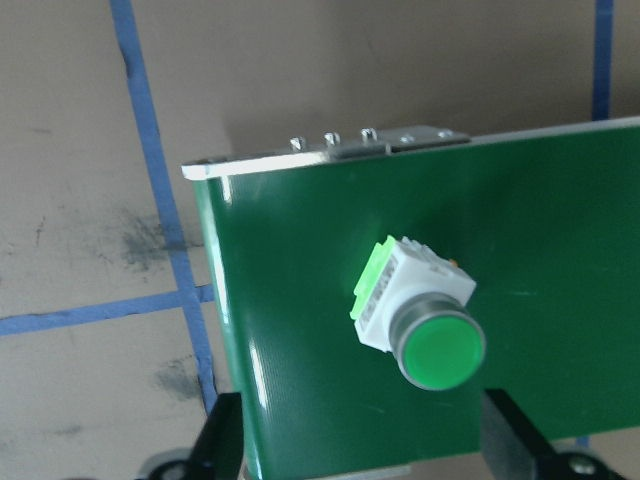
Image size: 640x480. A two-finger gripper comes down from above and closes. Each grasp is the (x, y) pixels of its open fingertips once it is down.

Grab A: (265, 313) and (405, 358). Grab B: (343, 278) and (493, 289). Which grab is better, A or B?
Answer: B

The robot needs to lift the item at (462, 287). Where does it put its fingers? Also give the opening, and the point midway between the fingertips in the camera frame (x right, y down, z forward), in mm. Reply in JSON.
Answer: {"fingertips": [[377, 372], [465, 239]], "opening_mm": 78, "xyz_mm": [45, 34, 222]}

